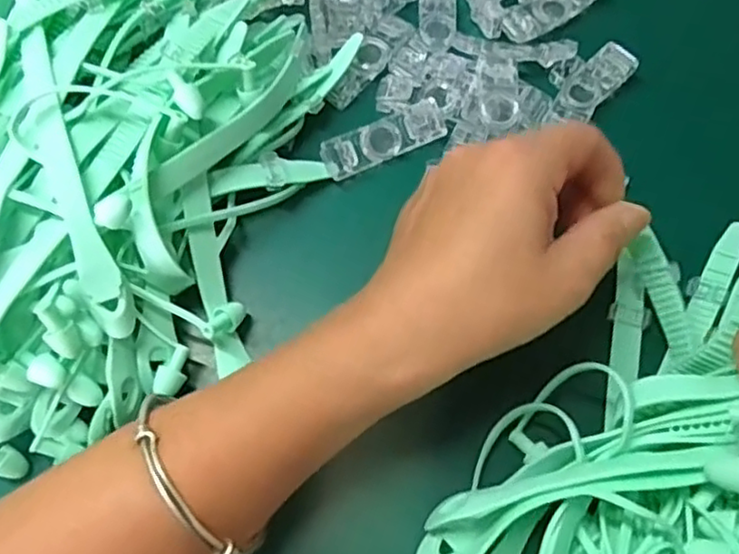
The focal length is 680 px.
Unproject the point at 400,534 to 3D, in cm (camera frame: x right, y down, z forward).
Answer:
(1.2, 10.2, 27.0)

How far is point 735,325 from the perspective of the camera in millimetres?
235

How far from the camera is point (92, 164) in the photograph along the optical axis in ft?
0.91

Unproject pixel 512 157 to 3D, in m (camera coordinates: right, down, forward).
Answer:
(0.049, -0.041, 0.233)

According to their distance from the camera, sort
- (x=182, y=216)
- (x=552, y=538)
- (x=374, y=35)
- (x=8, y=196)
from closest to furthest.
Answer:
(x=552, y=538) < (x=8, y=196) < (x=182, y=216) < (x=374, y=35)

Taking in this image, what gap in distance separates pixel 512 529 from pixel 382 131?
18.6cm

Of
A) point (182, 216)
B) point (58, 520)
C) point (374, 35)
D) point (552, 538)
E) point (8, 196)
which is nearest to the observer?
point (58, 520)

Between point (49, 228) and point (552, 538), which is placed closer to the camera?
point (552, 538)

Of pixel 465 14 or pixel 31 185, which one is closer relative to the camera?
pixel 31 185

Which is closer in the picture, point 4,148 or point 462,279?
point 462,279

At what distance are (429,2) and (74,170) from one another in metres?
0.20

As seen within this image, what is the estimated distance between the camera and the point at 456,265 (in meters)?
0.23

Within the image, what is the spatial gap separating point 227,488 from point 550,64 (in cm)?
25.4

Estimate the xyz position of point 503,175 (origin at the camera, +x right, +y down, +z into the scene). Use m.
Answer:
(0.045, -0.034, 0.230)

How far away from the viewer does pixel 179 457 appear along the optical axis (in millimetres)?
221

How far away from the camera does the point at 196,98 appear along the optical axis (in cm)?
28.3

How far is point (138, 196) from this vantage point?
269mm

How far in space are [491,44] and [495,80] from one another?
23 mm

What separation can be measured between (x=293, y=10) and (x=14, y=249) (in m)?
0.18

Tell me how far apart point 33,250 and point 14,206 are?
0.80 inches

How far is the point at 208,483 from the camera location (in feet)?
0.72

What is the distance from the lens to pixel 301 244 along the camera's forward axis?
12.74 inches

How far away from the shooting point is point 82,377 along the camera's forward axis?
273mm
